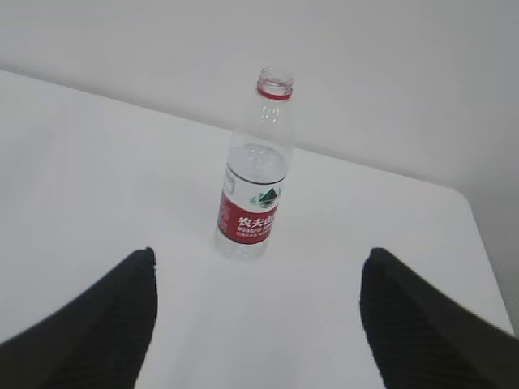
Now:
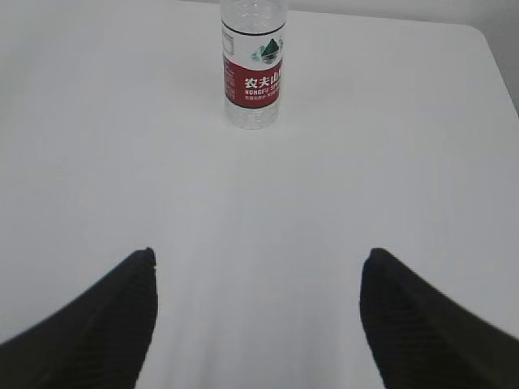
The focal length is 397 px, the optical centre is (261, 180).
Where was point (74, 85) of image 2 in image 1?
[71, 188]
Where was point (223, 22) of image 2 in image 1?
[229, 166]
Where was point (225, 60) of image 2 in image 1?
[224, 197]
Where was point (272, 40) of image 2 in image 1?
[272, 189]
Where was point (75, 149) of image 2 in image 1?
[53, 257]
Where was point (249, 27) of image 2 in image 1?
[252, 176]
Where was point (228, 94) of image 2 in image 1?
[220, 226]
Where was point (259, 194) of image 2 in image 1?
[234, 339]
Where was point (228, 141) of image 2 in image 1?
[211, 271]
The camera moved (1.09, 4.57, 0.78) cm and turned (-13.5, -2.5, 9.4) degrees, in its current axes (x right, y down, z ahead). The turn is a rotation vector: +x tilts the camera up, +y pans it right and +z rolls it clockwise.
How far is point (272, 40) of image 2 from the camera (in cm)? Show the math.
Match in image 1: (272, 189)
Lens distortion: small
Without the rotation = (272, 189) rotated by (13.5, 2.5, -9.4) degrees = (283, 91)
Shift in y = 91 − 40 = 51 px
Pixels from centre = 91 − 180 = -89 px
Depth = (focal length × move down − pixels from centre × move ahead) ÷ shift = (397 × 4.57 − (-89) × 0.78) ÷ 51 = (1814.29 − (-69.42)) ÷ 51 = 1883.71 ÷ 51 = 36.9 cm
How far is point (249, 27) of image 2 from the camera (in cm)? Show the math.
Match in image 1: (252, 176)
Lens distortion: small
Without the rotation = (252, 176) rotated by (13.5, 2.5, -9.4) degrees = (261, 81)
Shift in y = 81 − 27 = 54 px
Pixels from centre = 81 − 180 = -99 px
Depth = (focal length × move down − pixels from centre × move ahead) ÷ shift = (397 × 4.57 − (-99) × 0.78) ÷ 54 = (1814.29 − (-77.22)) ÷ 54 = 1891.51 ÷ 54 = 35.0 cm
